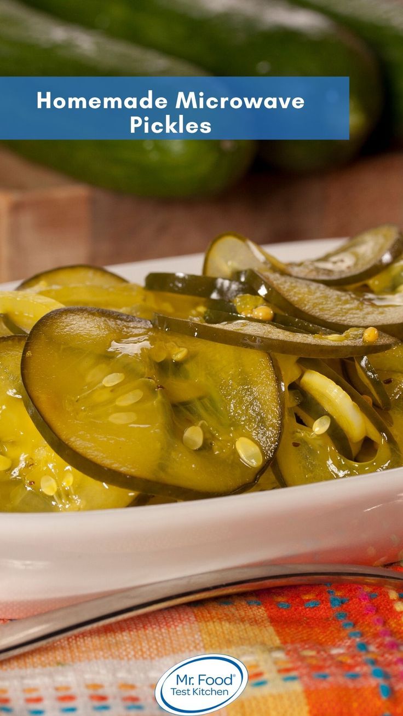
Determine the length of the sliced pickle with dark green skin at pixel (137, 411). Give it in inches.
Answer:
1.8
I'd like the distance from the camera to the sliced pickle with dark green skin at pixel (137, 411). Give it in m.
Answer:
0.198
